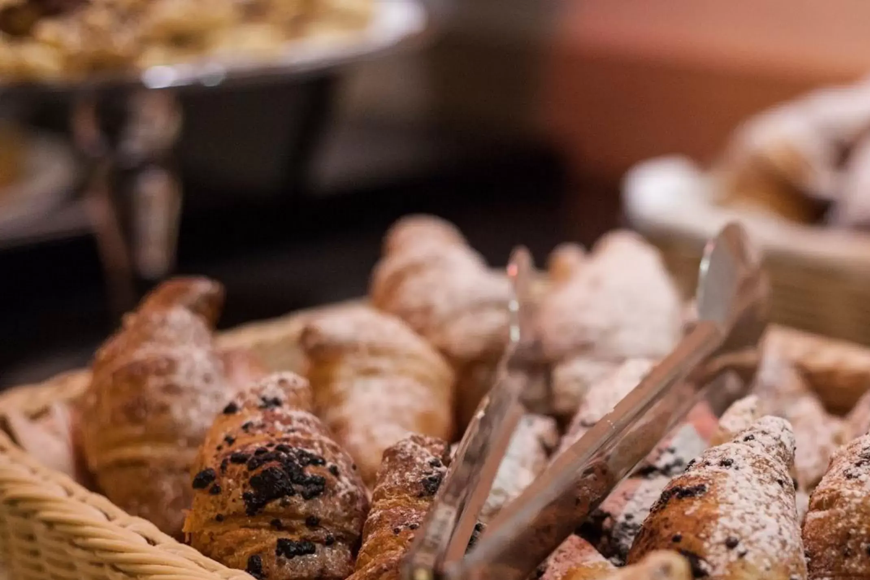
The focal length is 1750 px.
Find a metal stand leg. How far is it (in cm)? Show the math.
Pixel: (131, 184)
Opposite edges: (126, 92), (133, 304)
Apparent size = sqrt((133 - 126)^2 + (304 - 92)^2) = 212 px
Actual size ≈ 12.7 cm
Depth = focal length * actual size / apparent size = 1750 * 12.7 / 212 = 104.8 cm
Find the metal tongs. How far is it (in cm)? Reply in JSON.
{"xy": [588, 461], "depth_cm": 58.5}
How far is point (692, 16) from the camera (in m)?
1.44
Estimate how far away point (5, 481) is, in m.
0.66
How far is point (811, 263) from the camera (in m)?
0.97
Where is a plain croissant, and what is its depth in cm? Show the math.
Pixel: (154, 400)
Opposite edges: (132, 512), (181, 278)
Apparent size = sqrt((181 - 132)^2 + (512 - 278)^2) = 239 px
Actual size ≈ 9.3 cm
Depth = focal length * actual size / apparent size = 1750 * 9.3 / 239 = 68.1 cm
